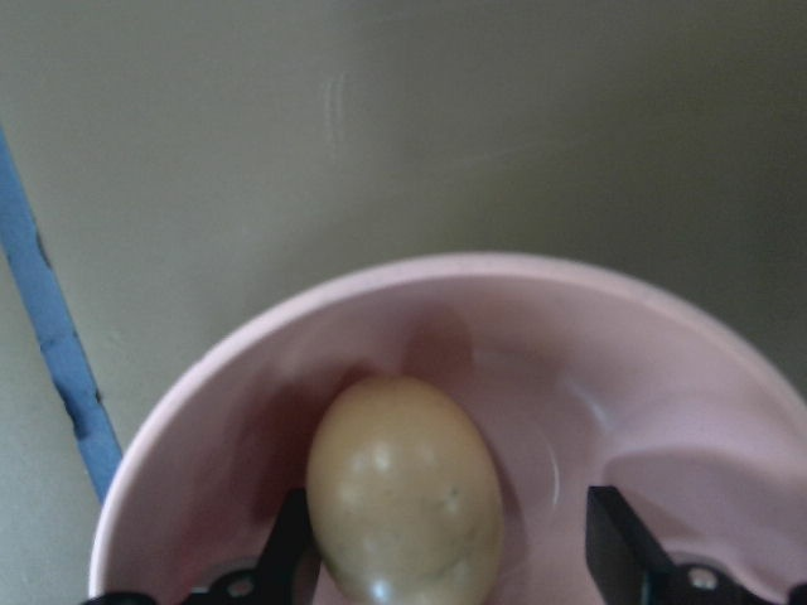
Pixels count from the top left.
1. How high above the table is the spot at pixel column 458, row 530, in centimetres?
3.7
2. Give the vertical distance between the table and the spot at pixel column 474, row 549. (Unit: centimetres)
3.7
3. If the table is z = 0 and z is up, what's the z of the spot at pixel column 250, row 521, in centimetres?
1.9
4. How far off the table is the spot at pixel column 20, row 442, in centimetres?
0.0
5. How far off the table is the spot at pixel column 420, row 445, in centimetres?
3.3
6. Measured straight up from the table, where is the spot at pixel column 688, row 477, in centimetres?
2.3
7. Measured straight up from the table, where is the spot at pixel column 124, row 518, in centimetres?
3.6
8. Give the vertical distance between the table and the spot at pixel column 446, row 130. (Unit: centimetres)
0.0
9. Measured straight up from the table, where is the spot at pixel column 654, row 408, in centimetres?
1.6
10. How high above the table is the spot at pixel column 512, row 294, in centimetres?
1.8
